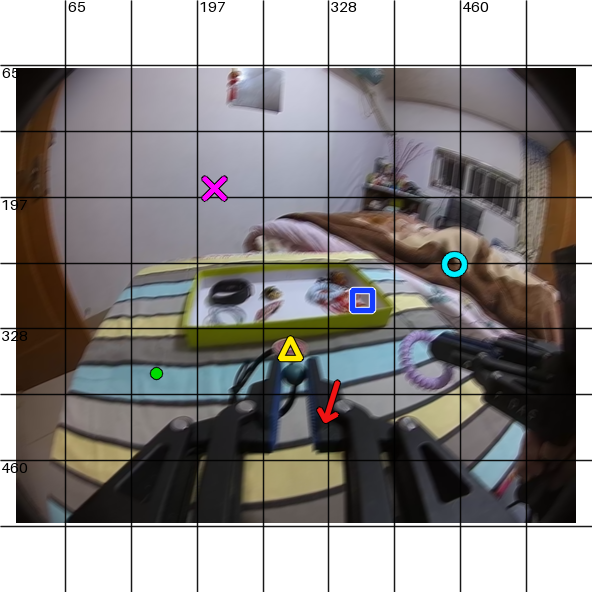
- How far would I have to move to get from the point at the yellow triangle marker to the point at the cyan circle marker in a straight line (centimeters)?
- 79.6 cm
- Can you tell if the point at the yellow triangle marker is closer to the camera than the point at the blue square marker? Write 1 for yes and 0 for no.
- 1
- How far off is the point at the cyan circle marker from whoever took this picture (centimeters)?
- 61.9 cm
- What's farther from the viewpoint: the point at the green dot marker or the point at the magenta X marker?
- the point at the magenta X marker
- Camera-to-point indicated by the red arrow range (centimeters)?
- 7.0 cm
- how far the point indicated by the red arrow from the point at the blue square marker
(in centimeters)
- 30.1 cm
